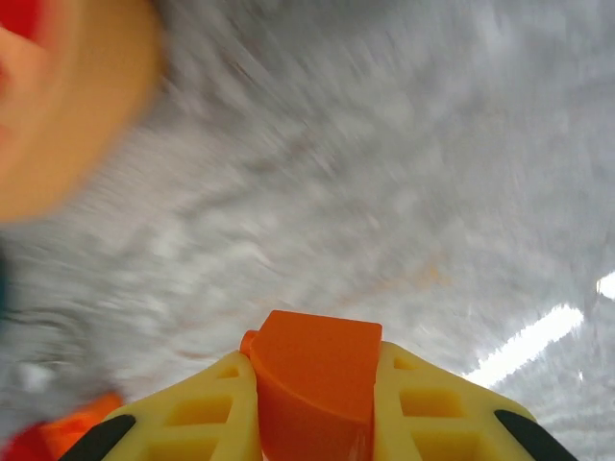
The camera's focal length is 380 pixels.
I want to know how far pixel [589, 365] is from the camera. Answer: about 148 millimetres
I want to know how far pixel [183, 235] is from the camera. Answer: about 189 millimetres
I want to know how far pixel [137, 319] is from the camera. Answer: about 202 millimetres
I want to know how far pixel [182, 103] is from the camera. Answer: about 180 millimetres
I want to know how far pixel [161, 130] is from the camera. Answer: about 185 millimetres
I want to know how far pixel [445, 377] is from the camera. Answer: about 75 millimetres
